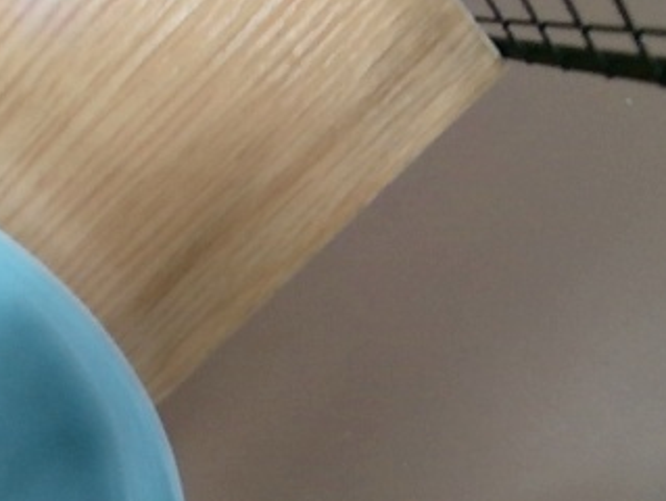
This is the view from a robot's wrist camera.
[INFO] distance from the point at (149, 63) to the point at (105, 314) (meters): 0.050
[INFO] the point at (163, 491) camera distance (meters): 0.161
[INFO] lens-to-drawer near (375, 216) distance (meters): no drawer visible
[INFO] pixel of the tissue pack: not visible
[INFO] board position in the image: (82, 49)
